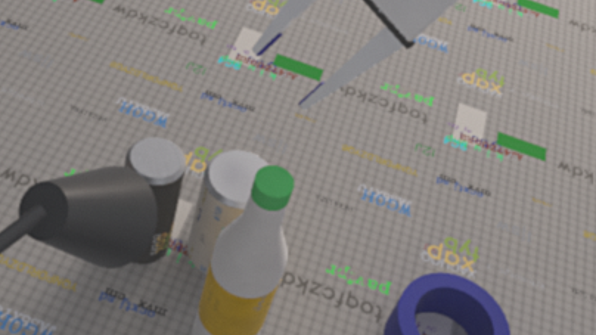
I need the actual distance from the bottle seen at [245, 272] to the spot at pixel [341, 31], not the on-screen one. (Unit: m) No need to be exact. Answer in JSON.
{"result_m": 0.51}

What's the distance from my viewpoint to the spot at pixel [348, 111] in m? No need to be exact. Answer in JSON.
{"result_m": 1.05}

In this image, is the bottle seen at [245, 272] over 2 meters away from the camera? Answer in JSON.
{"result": false}

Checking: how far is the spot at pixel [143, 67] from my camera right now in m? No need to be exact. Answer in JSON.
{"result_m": 1.02}

